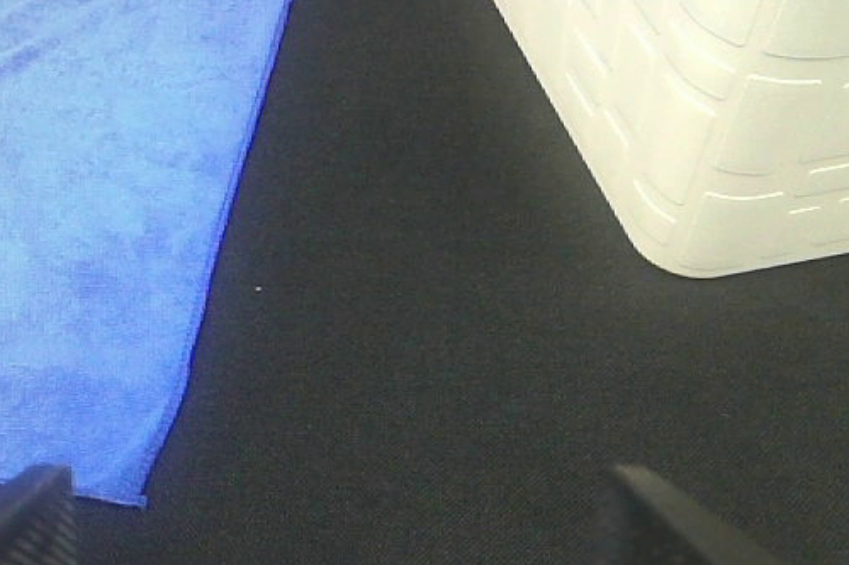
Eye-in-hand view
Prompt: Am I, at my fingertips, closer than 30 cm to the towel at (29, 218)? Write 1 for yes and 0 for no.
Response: 0

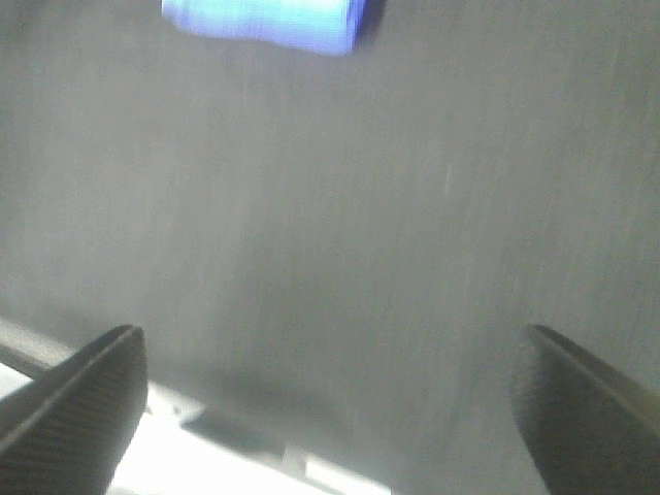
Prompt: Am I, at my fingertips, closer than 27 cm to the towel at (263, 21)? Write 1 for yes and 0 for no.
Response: 0

